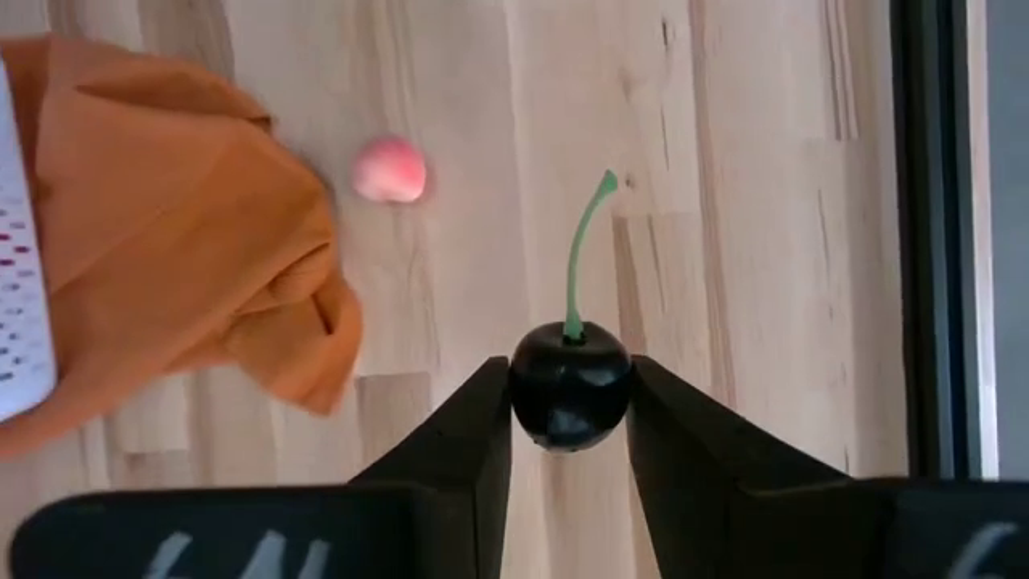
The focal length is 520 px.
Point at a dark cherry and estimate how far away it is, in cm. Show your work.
Position in the image: (569, 372)
Edge pixels: (570, 340), (570, 451)
Apparent size = 451 − 340 = 111 px
Real size ≈ 2.1 cm
Depth = focal length × real size / apparent size = 520 × 2.1 / 111 = 9.8 cm
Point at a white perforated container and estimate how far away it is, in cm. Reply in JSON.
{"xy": [26, 343], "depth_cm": 23.7}
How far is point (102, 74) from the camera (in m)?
0.206
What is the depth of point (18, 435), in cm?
25.4
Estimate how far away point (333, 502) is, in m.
0.035
